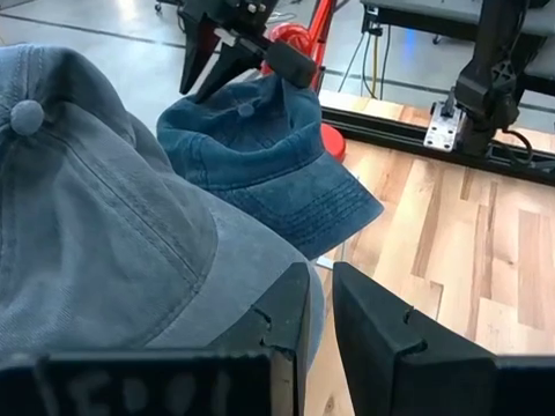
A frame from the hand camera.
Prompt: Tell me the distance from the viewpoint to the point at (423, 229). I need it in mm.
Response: It's roughly 571 millimeters from the lens.

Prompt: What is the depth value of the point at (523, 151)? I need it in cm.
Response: I'd say 66.3 centimeters.

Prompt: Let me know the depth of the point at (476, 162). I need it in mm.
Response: Somewhere near 661 millimeters.

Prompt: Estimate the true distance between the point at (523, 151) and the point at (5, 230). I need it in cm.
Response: About 76.1 centimeters.

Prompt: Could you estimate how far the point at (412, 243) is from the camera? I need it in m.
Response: It's about 0.550 meters away.

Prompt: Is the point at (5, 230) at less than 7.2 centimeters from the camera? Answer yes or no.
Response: no

